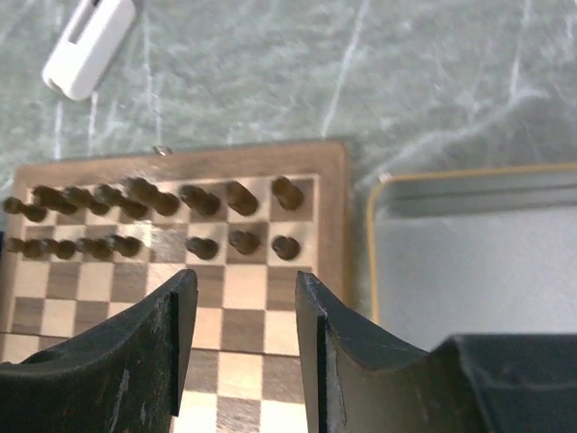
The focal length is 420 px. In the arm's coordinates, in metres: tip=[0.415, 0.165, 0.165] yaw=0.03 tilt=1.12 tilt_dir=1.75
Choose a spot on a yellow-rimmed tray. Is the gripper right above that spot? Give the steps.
Yellow-rimmed tray: pixel (516, 250)
Going straight down, the gripper lands at: (318, 303)
Error right in the image ≈ 0.127 m
Error up in the image ≈ 0.031 m
Image right, in the arm's axes = (cos(yaw), sin(yaw)) = (cos(0.03), sin(0.03)) = (1.000, 0.030)
Image up, in the arm's axes = (-sin(yaw), cos(yaw)) = (-0.030, 1.000)
Move = error right × image right + error up × image up = 0.127 × (1.000, 0.030) + 0.031 × (-0.030, 1.000) = (0.126, 0.035) m
Target = tip + move = (0.415, 0.165) + (0.126, 0.035) = (0.541, 0.200) m
Length of the move = √(0.126² + 0.035²) = 0.131 m
Lined up (within 0.02 m)? 0.131 ≥ 0.02, so no
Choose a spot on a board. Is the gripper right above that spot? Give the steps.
Board: pixel (238, 423)
Going straight down, the gripper lands at: (318, 303)
Error right in the image ≈ -0.050 m
Error up in the image ≈ -0.078 m
Image right, in the arm's axes = (cos(yaw), sin(yaw)) = (cos(0.03), sin(0.03)) = (1.000, 0.030)
Image up, in the arm's axes = (-sin(yaw), cos(yaw)) = (-0.030, 1.000)
Move = error right × image right + error up × image up = -0.050 × (1.000, 0.030) + (-0.078) × (-0.030, 1.000) = (-0.048, -0.080) m
Target = tip + move = (0.415, 0.165) + (-0.048, -0.080) = (0.367, 0.085) m
Length of the move = √((-0.048)² + (-0.080)²) = 0.093 m
Lined up (within 0.02 m)? 0.093 ≥ 0.02, so no
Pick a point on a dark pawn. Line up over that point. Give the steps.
Dark pawn: pixel (201, 246)
Going straight down, the gripper lands at: (318, 303)
Error right in the image ≈ -0.072 m
Error up in the image ≈ 0.037 m
Image right, in the arm's axes = (cos(yaw), sin(yaw)) = (cos(0.03), sin(0.03)) = (1.000, 0.030)
Image up, in the arm's axes = (-sin(yaw), cos(yaw)) = (-0.030, 1.000)
Move = error right × image right + error up × image up = -0.072 × (1.000, 0.030) + 0.037 × (-0.030, 1.000) = (-0.073, 0.035) m
Target = tip + move = (0.415, 0.165) + (-0.073, 0.035) = (0.342, 0.200) m
Length of the move = √((-0.073)² + 0.035²) = 0.081 m
Lined up already (within 0.02 m)? 0.081 ≥ 0.02, so no
